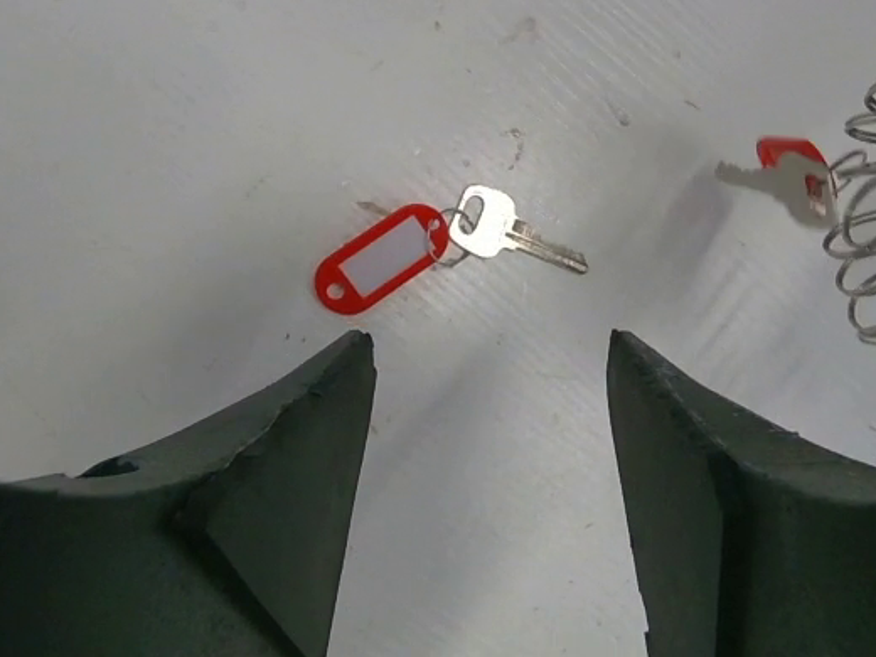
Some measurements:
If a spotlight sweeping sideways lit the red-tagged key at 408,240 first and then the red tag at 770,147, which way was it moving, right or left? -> right
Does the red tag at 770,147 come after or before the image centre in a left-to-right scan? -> after
